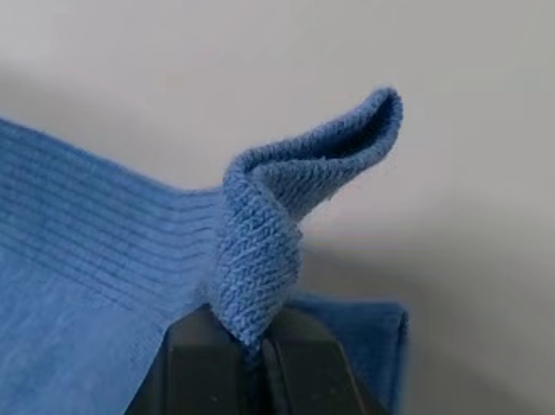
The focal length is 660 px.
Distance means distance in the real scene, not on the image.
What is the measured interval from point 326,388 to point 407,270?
0.317 ft

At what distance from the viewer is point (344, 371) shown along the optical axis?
7.2 centimetres

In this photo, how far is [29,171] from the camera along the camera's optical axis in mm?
211

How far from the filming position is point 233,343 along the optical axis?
0.076m

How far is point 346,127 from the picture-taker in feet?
0.310

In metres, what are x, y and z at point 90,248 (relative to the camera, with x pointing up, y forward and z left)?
(-0.012, 0.188, 0.055)

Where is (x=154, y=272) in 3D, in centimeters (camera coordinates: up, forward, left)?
(-1.7, 17.2, 3.3)

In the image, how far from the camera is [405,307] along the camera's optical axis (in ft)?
0.504

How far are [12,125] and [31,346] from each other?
0.080m

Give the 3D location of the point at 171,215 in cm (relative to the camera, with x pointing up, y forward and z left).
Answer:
(-0.2, 17.8, 2.9)

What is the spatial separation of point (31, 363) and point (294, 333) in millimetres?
133

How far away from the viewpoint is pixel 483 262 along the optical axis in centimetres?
15.8

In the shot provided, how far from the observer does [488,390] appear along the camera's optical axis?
0.475ft

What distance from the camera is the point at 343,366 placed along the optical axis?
73 millimetres

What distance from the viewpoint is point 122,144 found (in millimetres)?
218
